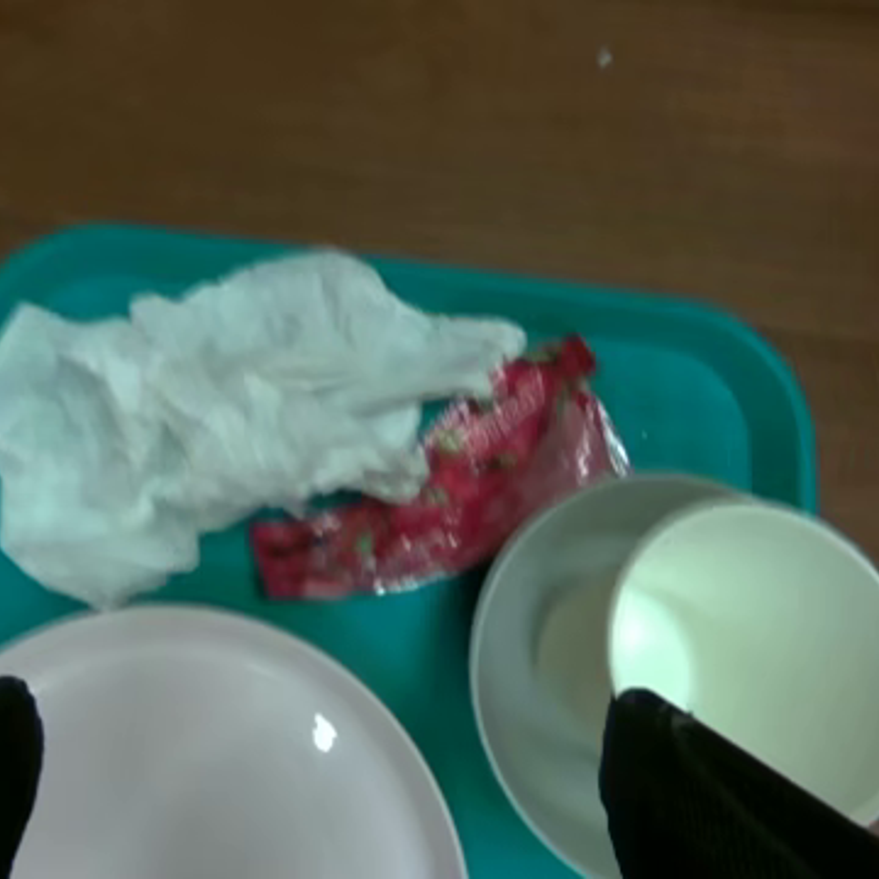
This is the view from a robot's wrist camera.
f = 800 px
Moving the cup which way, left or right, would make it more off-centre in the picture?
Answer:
right
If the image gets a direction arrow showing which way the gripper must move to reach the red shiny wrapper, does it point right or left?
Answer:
right
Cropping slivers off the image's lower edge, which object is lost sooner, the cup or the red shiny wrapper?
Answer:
the cup
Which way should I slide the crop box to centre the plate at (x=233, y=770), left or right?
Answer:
left
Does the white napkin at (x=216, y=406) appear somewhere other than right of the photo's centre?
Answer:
yes
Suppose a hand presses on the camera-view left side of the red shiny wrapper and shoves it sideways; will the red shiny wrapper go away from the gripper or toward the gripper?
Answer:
away from the gripper
